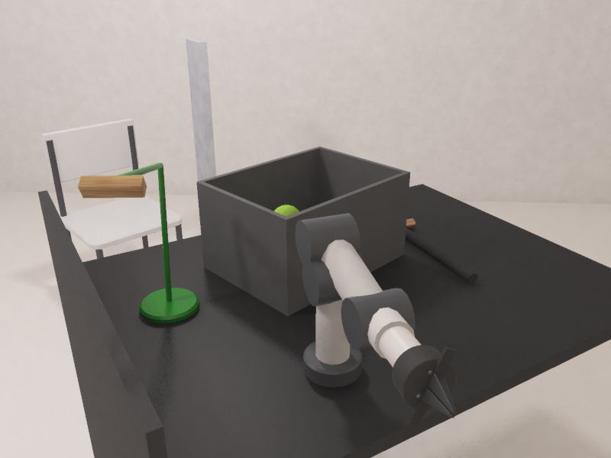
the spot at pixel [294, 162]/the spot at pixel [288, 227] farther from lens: the spot at pixel [294, 162]
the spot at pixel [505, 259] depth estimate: 4.6ft
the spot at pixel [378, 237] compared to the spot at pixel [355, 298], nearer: the spot at pixel [355, 298]
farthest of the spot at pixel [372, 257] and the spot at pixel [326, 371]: the spot at pixel [372, 257]
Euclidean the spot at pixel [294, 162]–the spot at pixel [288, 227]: 1.3ft
